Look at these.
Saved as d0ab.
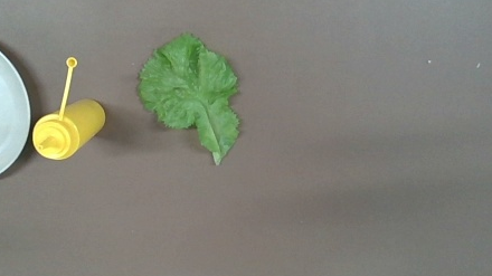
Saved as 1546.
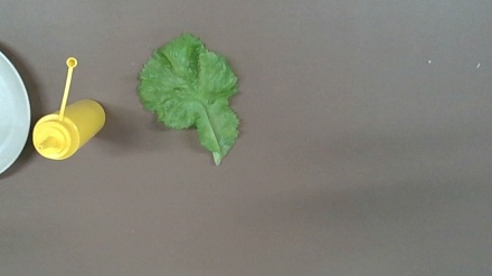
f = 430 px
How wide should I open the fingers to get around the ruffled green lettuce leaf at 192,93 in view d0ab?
14.4 centimetres
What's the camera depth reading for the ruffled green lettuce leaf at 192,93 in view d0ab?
55.3 centimetres
